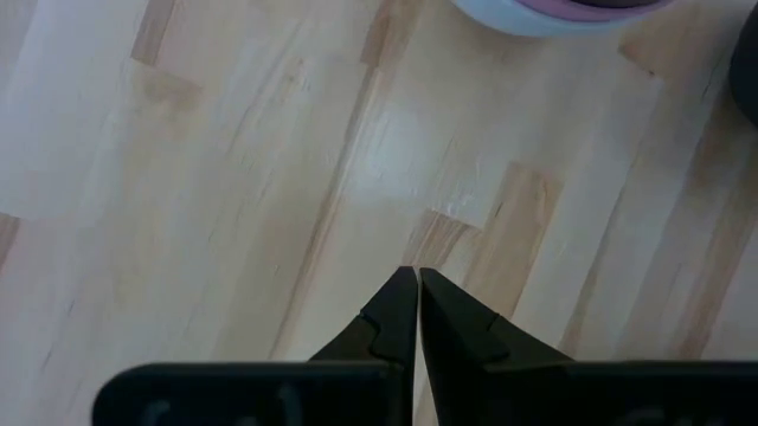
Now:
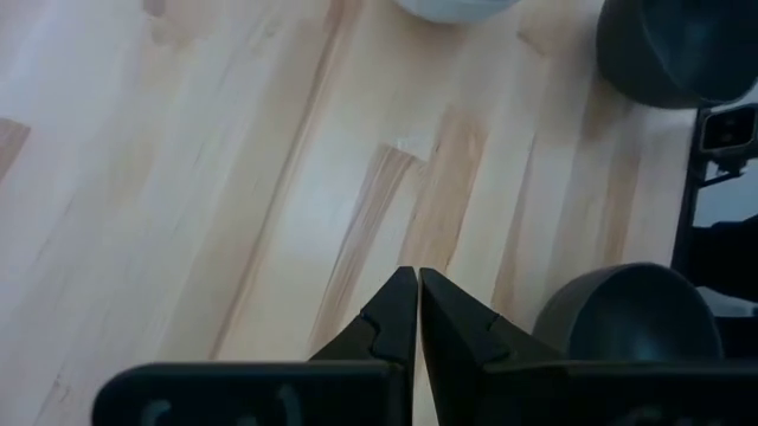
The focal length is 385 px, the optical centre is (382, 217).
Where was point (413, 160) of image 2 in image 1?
[466, 228]
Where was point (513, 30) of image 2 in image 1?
[615, 43]
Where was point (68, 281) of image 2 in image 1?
[81, 380]
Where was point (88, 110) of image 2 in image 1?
[81, 193]
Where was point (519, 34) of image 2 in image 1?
[622, 49]
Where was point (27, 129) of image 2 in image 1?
[17, 220]
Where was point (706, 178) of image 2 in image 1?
out of view
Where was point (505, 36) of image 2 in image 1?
[602, 51]
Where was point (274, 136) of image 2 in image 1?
[297, 210]
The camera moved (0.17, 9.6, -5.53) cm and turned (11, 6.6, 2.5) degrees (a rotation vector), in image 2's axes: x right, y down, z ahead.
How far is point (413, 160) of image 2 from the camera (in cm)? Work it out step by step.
Match in image 1: (466, 228)
Lens distortion: small
With the camera's turn undone = (466, 228) rotated by (-11, -6.6, -2.5) degrees = (424, 300)
Shift in y = 300 − 160 = 140 px
Pixels from centre = 300 − 217 = 83 px
Depth = (focal length × move down − pixels from centre × move ahead) ÷ shift = (385 × 9.6 − 83 × (-5.53)) ÷ 140 = (3696 − (-458.99)) ÷ 140 = 4154.99 ÷ 140 = 29.7 cm
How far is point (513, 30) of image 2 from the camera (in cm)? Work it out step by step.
Match in image 1: (615, 43)
Lens distortion: small
With the camera's turn undone = (615, 43) rotated by (-11, -6.6, -2.5) degrees = (541, 125)
Shift in y = 125 − 30 = 95 px
Pixels from centre = 125 − 217 = -92 px
Depth = (focal length × move down − pixels from centre × move ahead) ÷ shift = (385 × 9.6 − (-92) × (-5.53)) ÷ 95 = (3696 − 508.76) ÷ 95 = 3187.24 ÷ 95 = 33.5 cm
